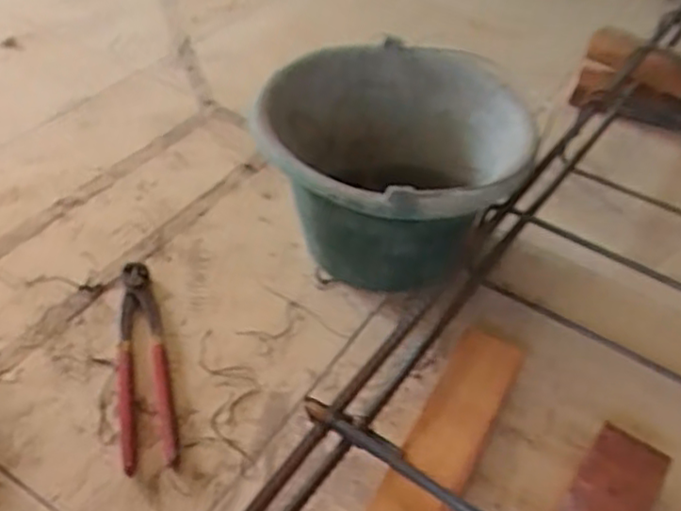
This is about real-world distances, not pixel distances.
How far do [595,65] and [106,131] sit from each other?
0.772 meters

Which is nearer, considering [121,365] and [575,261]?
[121,365]

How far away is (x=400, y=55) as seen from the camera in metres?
0.732

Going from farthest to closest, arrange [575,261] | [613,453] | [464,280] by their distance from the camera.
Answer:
[575,261] > [464,280] > [613,453]

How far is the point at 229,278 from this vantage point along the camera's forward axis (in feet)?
2.367

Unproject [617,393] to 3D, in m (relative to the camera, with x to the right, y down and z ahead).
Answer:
(0.263, 0.131, 0.642)

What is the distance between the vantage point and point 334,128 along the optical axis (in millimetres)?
753

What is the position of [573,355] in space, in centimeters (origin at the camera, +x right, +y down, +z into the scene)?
(23.1, 9.9, 67.2)

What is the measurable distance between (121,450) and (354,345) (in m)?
0.227

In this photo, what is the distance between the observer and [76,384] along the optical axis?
615mm

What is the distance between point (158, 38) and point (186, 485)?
2.460ft

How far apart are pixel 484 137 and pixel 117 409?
17.34 inches

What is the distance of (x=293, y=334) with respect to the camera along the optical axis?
674 mm

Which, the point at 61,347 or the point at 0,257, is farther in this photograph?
the point at 0,257

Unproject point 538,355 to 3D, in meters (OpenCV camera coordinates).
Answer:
(0.197, 0.100, 0.674)

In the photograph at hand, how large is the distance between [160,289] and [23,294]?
13.0cm

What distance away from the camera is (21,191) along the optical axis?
31.11 inches

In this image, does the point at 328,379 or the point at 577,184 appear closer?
the point at 328,379

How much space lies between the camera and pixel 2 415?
0.592 m

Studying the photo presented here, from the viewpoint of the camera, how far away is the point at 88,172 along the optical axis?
2.737 ft

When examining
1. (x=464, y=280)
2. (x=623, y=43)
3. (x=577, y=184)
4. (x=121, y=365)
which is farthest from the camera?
(x=623, y=43)

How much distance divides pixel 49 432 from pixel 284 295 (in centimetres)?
24.9

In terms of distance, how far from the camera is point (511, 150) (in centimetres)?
69.5
